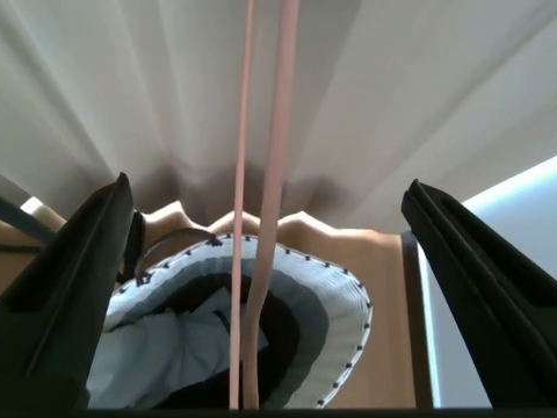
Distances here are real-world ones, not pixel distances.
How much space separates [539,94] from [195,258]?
55.1cm

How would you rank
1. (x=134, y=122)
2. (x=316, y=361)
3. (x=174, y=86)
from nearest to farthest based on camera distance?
(x=174, y=86), (x=134, y=122), (x=316, y=361)

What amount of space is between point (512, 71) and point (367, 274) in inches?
29.69

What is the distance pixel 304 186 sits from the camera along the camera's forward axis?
0.837 metres

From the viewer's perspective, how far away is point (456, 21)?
39.0cm

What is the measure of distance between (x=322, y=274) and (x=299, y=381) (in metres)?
0.211

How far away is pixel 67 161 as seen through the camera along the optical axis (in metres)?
0.805

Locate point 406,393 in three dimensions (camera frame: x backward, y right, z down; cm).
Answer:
(-104.0, 33.9, 49.0)

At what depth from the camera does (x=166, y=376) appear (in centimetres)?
82.3

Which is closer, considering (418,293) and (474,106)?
(474,106)

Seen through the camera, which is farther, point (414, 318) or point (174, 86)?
point (414, 318)

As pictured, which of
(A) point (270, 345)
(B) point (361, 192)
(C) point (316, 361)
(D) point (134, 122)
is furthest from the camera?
(A) point (270, 345)

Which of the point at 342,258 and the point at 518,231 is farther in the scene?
the point at 342,258

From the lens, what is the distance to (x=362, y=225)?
1.096m

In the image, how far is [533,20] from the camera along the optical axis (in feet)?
1.284

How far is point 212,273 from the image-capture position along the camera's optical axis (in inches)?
34.60

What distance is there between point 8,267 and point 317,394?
889mm

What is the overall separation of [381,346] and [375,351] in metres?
0.021

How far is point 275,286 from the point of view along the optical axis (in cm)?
85.4

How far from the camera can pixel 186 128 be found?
0.566m

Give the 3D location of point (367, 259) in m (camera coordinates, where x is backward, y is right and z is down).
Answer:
(-1.147, 0.259, 0.149)

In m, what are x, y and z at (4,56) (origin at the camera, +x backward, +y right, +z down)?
(-0.503, -0.393, -0.220)

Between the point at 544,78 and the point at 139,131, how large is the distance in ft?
1.921
